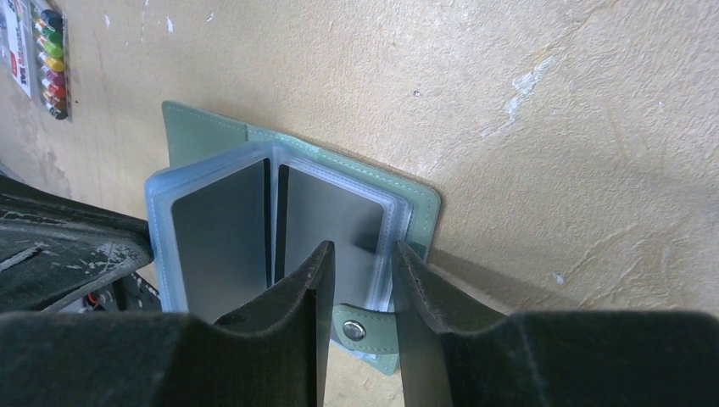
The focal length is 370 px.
Operator: Is the marker pack to the gripper's left or to its right?
A. left
B. right
Robot: A
Operator: What advance is still needed to bring the fingertips level with the marker pack?
A. 192 millimetres
B. 345 millimetres
C. 60 millimetres
D. 107 millimetres
Robot: A
